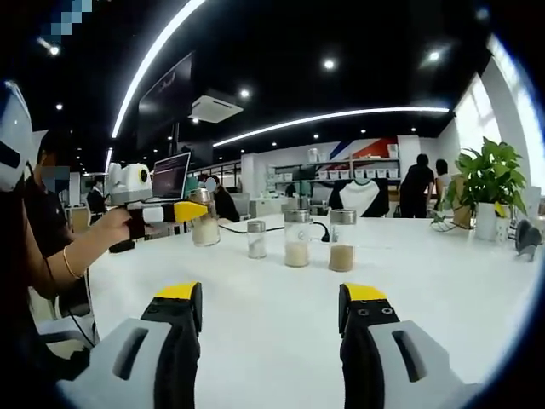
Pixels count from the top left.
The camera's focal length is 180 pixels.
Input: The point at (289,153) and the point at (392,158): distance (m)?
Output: approx 3.177 metres
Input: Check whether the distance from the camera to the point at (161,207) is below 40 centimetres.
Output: yes
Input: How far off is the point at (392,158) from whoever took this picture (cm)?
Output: Maybe 381.8 centimetres.
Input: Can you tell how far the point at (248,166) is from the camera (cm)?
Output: 570.1 centimetres or so.
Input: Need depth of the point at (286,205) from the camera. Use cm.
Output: That's 411.2 centimetres.
